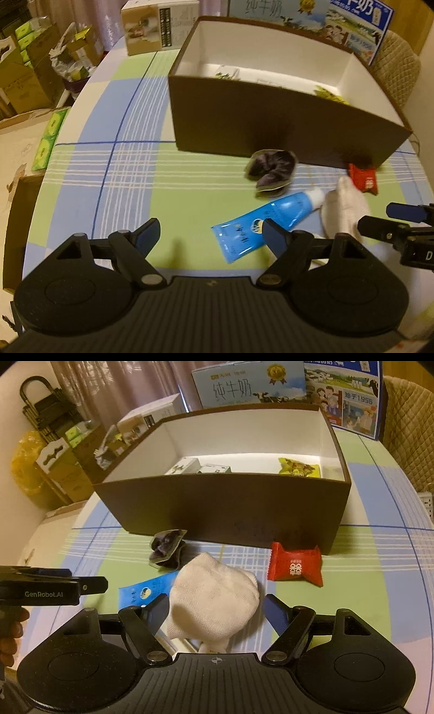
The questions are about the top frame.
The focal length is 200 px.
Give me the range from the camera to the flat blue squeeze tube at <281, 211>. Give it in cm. Roughly 22.3 cm.
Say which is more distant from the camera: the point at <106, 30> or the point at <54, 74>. The point at <106, 30> is deeper.
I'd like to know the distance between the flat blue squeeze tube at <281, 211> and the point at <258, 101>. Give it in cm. I'd say 12.5 cm.
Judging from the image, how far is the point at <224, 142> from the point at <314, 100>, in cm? Approximately 12.3 cm.
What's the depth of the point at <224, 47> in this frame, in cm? The depth is 36.2 cm.
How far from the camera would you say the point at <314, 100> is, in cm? 18.0 cm from the camera.
